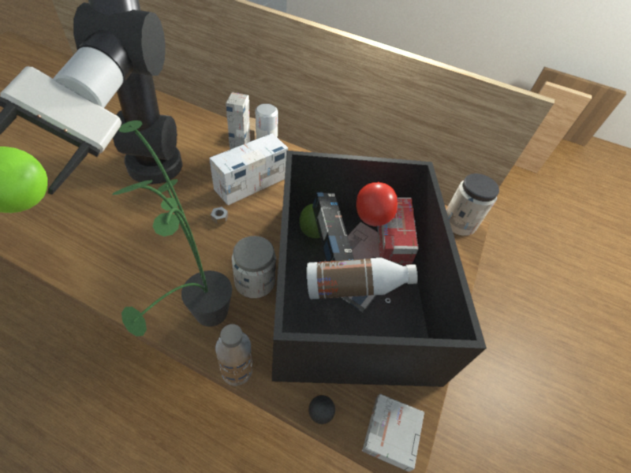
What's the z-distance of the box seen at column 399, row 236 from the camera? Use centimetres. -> 74.8 cm
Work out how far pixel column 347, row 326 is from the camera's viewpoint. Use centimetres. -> 72.5 cm
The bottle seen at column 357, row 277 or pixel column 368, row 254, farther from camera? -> pixel column 368, row 254
